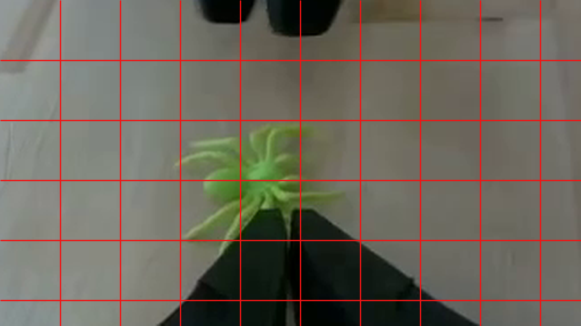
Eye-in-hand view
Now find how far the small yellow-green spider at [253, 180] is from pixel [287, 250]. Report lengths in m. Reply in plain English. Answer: About 0.032 m, straight-line.
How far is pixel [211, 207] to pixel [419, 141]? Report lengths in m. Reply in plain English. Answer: It comes to 0.044 m.
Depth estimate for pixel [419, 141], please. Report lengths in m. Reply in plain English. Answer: That's 0.118 m.
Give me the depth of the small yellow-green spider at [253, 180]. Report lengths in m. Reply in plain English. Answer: It's roughly 0.120 m from the lens.
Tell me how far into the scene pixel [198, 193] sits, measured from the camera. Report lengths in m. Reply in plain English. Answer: 0.122 m or so.
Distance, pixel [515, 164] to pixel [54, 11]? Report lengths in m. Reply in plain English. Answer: ~0.129 m
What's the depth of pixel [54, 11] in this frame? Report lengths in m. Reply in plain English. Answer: About 0.160 m from the camera.
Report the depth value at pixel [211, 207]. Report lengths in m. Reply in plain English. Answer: Roughly 0.119 m.
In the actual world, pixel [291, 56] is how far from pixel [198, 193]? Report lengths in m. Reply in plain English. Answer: That's roughly 0.039 m.
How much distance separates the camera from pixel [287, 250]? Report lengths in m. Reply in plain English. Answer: It's roughly 0.090 m from the lens.
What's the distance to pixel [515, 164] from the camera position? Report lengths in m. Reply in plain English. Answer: 0.112 m or so.
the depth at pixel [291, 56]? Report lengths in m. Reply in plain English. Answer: I'd estimate 0.135 m.
